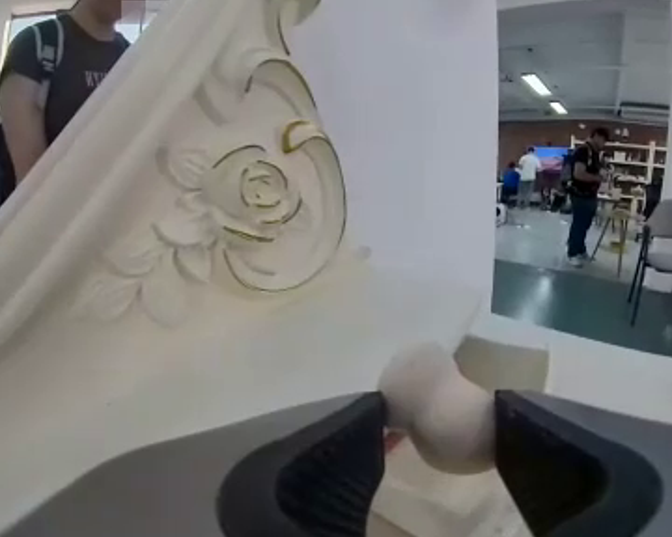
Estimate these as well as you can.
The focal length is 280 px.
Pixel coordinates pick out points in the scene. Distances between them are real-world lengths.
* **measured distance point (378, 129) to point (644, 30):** 336.8 cm
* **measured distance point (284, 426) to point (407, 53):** 42.5 cm
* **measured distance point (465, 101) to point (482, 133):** 11.1 cm
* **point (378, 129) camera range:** 31.3 cm
